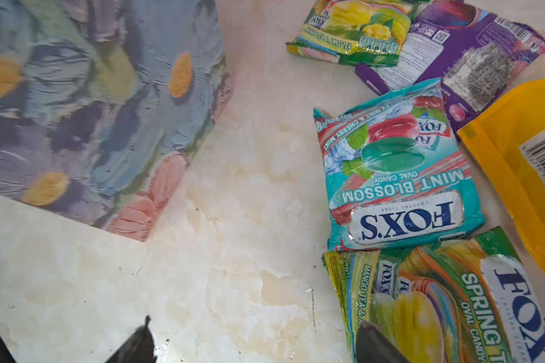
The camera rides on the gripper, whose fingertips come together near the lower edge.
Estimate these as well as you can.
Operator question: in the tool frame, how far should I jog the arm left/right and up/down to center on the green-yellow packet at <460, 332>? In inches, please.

5.9 in right, 3.3 in down.

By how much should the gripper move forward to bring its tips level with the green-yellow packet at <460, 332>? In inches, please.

2.4 in.

